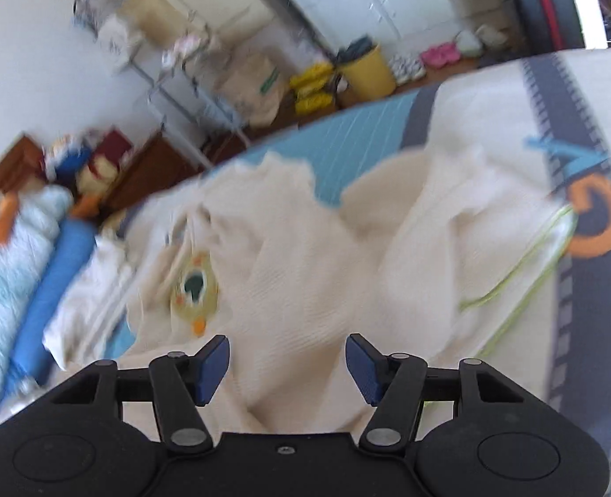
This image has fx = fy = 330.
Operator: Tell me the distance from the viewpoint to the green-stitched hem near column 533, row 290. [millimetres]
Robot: 166 mm
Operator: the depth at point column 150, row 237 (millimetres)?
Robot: 716 mm
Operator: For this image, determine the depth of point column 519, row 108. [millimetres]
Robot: 267 mm
